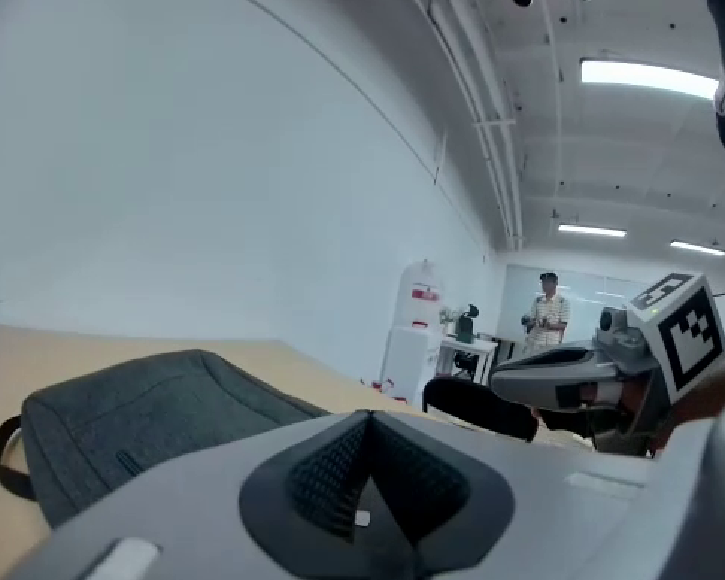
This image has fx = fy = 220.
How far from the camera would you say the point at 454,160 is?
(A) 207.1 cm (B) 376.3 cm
A

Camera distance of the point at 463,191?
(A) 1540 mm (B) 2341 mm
B

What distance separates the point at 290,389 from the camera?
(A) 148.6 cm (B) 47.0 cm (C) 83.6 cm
B

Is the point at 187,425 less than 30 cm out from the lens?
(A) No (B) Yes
B

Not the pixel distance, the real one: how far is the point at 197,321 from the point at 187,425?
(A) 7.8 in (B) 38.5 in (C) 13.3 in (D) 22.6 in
D

